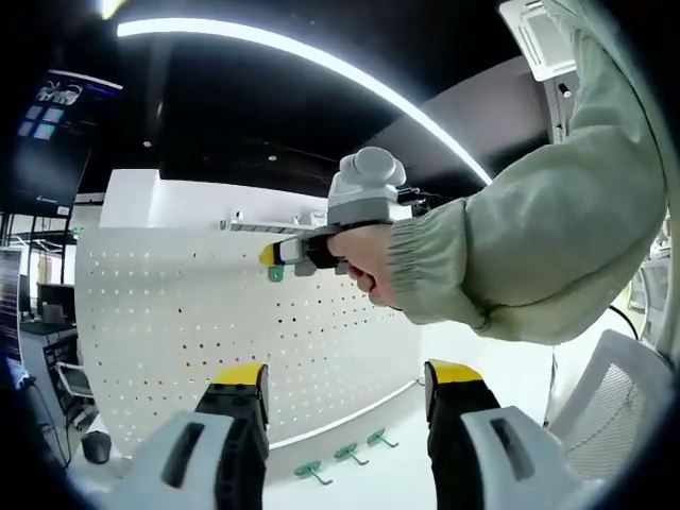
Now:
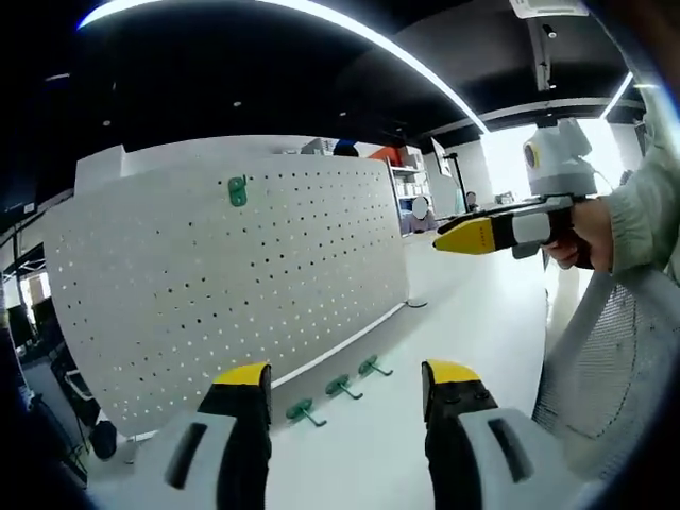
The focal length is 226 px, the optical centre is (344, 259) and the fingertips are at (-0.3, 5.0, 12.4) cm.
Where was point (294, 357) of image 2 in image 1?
[296, 414]
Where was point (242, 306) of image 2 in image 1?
[250, 359]
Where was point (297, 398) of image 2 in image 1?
[306, 459]
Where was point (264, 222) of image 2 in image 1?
[282, 284]
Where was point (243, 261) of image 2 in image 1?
[257, 318]
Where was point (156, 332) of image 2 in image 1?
[165, 366]
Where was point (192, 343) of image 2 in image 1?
[195, 382]
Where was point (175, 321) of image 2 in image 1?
[183, 360]
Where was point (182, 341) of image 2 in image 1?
[186, 378]
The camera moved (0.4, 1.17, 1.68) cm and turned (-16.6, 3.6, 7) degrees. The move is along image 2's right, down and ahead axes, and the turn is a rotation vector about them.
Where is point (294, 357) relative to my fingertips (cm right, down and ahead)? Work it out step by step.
Match in image 1: (296, 414)
Lens distortion: too large to triangulate
Depth by eye ≈ 35.1 cm
Right of the camera ≈ -8.4 cm
Down from the camera ≈ 16.6 cm
From the fingertips = (right, down, depth) − fingertips = (-8.4, 16.6, 35.1) − (-0.3, 5.0, 12.4) = (-8.1, 11.6, 22.7) cm
Between the fingers? no
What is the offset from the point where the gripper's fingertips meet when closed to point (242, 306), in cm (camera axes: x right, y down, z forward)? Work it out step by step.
Match in image 1: (250, 359)
Lens distortion: too large to triangulate
Depth by eye ≈ 29.8 cm
Right of the camera ≈ -14.7 cm
Down from the camera ≈ 6.8 cm
From the fingertips = (right, down, depth) − fingertips = (-14.7, 6.8, 29.8) − (-0.3, 5.0, 12.4) = (-14.4, 1.8, 17.4) cm
Between the fingers? no
